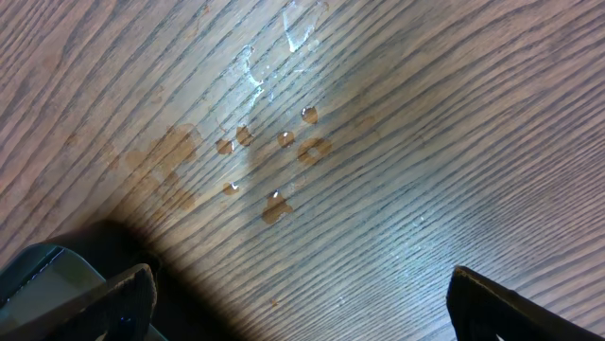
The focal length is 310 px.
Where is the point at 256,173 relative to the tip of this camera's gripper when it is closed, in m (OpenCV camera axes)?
(-0.026, -0.032, 0.090)

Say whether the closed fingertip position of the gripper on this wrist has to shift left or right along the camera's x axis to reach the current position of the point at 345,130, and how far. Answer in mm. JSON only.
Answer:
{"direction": "right", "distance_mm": 26}

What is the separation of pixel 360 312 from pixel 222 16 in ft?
0.660

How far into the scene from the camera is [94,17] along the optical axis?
167mm

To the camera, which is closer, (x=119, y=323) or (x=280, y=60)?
(x=119, y=323)

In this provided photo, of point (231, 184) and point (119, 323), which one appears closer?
point (119, 323)

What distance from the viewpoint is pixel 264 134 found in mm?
178

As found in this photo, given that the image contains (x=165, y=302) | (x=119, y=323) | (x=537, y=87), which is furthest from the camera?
(x=165, y=302)

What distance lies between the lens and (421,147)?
0.173 meters

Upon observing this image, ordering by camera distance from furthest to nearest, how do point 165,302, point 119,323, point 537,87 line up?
point 165,302, point 537,87, point 119,323

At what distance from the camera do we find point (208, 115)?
17.7 cm

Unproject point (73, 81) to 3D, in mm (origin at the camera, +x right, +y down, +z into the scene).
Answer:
(-133, -51, 178)

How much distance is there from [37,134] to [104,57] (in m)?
0.069

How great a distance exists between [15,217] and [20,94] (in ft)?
0.281

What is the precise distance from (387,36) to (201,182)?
0.134 m

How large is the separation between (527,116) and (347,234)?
120 mm

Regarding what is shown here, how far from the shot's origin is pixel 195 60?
0.170m

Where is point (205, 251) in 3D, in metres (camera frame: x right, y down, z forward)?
(-0.062, 0.054, 0.203)

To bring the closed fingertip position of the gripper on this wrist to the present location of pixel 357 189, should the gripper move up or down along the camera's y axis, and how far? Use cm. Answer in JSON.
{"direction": "up", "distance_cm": 2.3}

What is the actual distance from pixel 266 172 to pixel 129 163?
0.283ft

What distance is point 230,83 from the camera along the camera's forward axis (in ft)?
0.563

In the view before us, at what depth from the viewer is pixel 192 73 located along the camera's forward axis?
172 millimetres

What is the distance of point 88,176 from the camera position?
0.194 m

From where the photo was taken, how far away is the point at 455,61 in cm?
16.0

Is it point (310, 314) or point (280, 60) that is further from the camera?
point (310, 314)

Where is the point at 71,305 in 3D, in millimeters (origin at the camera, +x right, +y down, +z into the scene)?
(-50, 30, 66)

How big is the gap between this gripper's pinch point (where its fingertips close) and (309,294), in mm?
122
